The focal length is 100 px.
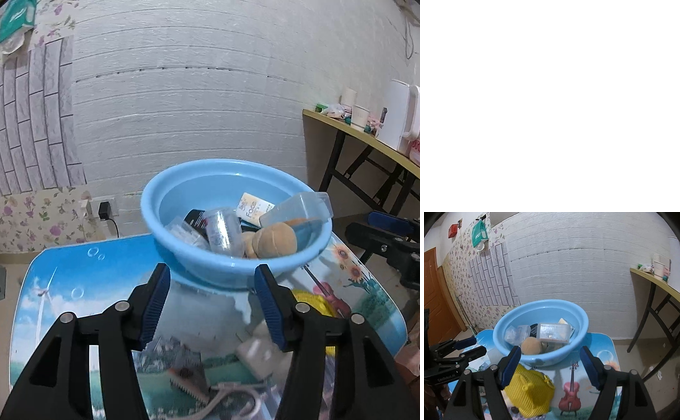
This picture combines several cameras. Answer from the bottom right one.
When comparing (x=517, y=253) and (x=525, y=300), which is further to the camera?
(x=525, y=300)

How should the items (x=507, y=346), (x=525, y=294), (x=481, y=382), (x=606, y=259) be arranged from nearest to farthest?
1. (x=481, y=382)
2. (x=507, y=346)
3. (x=606, y=259)
4. (x=525, y=294)

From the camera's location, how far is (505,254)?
638 millimetres

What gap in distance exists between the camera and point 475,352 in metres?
0.123

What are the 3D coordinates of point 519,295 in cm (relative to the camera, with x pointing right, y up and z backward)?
(-28.0, 18.0, -82.7)

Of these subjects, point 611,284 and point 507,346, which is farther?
point 611,284

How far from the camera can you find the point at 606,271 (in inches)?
21.78

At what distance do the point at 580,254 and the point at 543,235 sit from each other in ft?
0.926

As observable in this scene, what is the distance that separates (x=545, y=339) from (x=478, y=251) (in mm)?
1089

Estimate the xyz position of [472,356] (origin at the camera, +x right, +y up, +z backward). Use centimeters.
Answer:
(-12.6, -6.4, -11.4)

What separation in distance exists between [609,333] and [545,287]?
2.261 ft

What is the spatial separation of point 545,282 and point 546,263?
0.144 metres

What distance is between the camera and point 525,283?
751 millimetres

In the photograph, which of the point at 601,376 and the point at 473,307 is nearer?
the point at 601,376

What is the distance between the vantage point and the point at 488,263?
2.307 ft

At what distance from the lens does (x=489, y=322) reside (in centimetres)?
118.3

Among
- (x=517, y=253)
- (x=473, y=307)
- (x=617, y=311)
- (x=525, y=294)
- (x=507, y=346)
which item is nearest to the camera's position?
(x=507, y=346)

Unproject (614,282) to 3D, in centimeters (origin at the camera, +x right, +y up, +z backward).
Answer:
(43.2, 23.2, -57.5)

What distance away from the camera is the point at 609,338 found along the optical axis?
283 mm

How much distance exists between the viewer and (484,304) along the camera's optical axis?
1002 mm

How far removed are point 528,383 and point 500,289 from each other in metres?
0.900

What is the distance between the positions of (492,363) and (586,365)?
0.808 feet

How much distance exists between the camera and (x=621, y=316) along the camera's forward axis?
0.686 metres
